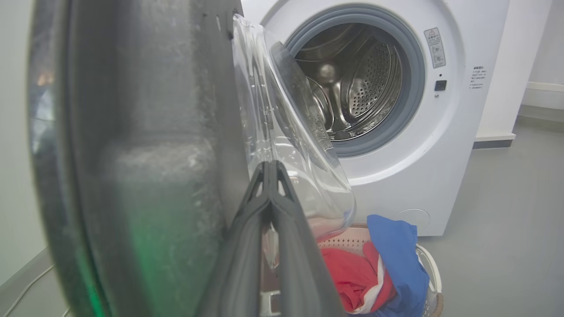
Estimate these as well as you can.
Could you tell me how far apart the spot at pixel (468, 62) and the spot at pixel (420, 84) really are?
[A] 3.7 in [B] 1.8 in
A
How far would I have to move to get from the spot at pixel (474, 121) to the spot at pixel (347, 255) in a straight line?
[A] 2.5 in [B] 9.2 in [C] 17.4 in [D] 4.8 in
C
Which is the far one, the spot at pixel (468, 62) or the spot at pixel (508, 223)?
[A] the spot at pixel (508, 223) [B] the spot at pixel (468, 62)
A
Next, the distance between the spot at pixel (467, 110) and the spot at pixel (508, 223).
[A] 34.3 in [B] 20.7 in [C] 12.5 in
B
